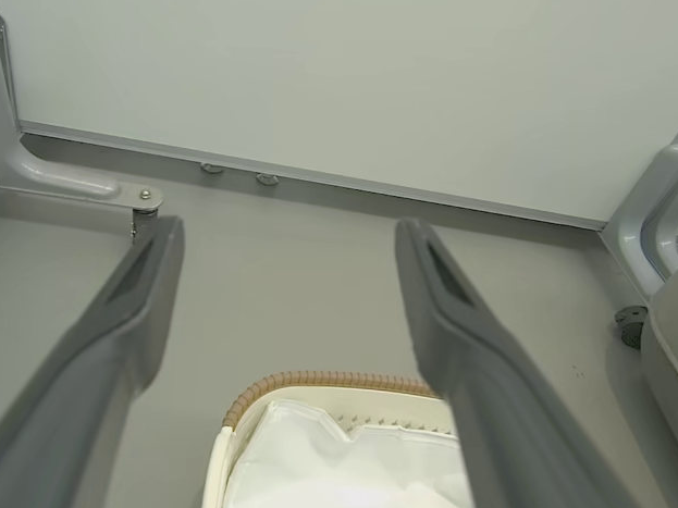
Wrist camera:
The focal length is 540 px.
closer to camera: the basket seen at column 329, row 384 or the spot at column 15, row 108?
basket seen at column 329, row 384

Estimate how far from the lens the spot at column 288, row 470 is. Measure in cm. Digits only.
48.0

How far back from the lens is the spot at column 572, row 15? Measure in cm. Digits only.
67.1

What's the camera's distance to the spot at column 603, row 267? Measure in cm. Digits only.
94.6

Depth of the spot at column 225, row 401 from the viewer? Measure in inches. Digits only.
23.0

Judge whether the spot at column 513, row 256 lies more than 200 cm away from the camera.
no

